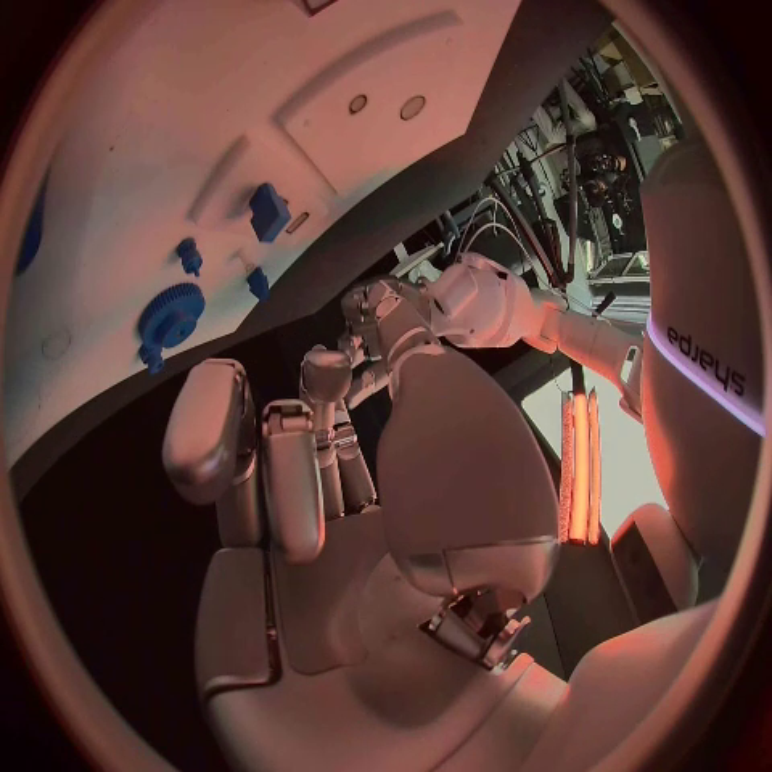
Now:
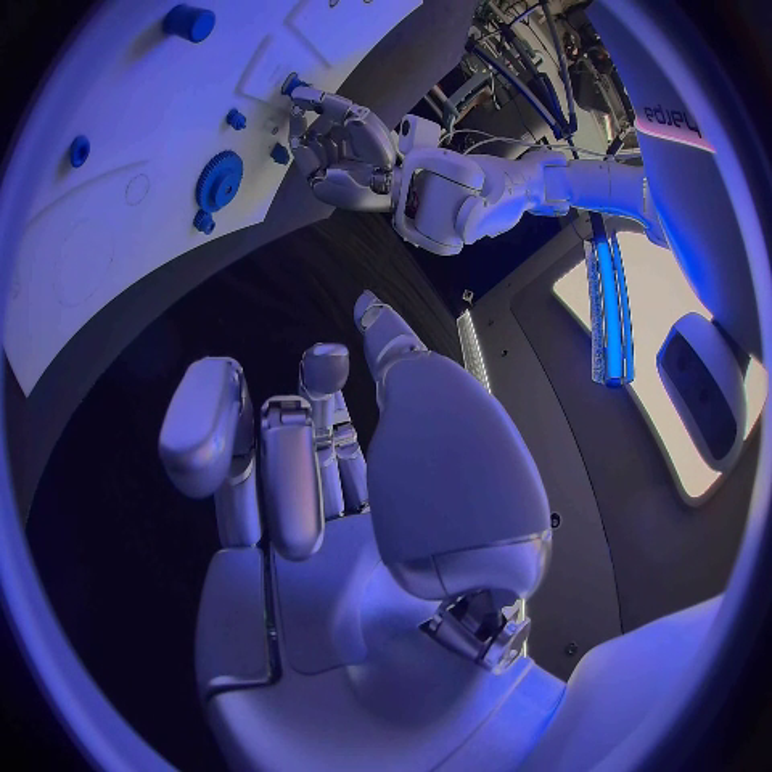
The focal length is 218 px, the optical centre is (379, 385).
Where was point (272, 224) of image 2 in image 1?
[246, 327]
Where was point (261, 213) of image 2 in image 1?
[232, 325]
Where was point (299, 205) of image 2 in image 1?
[281, 308]
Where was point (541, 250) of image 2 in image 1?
[513, 364]
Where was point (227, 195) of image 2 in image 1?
[180, 336]
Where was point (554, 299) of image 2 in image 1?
[521, 415]
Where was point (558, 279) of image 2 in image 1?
[528, 395]
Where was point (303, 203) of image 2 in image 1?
[285, 307]
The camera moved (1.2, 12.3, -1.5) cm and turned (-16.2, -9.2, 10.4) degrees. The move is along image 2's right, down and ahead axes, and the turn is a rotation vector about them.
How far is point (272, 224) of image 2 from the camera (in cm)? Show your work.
Same point in image 1: (246, 327)
Lens distortion: too large to triangulate
Estimated depth ≈ 37.2 cm
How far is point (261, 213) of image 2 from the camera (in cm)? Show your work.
Same point in image 1: (232, 325)
Lens distortion: too large to triangulate
Estimated depth ≈ 29.1 cm
